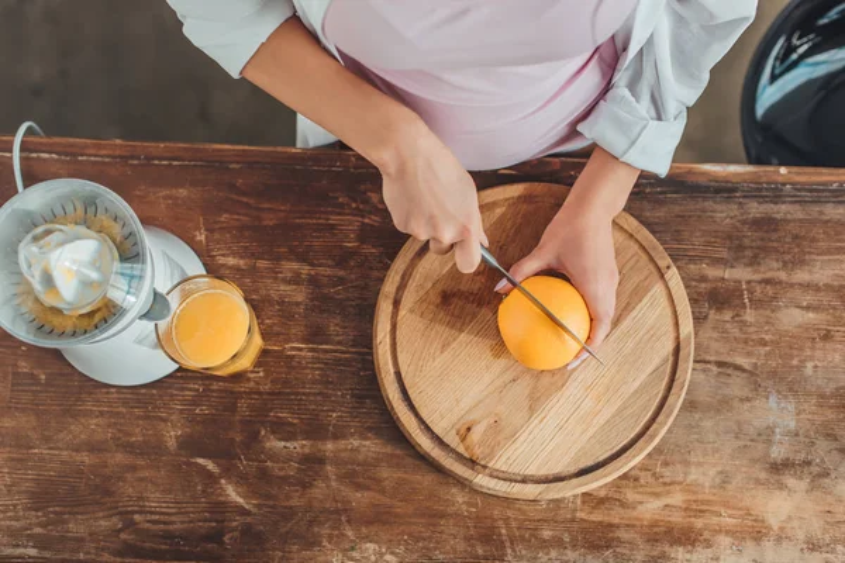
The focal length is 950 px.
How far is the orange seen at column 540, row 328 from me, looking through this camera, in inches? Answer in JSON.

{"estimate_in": 31.3}

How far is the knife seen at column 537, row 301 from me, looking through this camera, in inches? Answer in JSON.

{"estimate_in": 31.7}

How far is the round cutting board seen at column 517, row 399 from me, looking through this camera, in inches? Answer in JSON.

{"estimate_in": 32.8}

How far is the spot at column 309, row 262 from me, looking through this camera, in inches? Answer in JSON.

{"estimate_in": 34.3}

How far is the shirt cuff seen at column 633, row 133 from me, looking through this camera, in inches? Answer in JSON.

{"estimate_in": 32.5}

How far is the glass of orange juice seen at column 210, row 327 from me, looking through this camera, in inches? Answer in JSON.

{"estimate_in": 32.0}

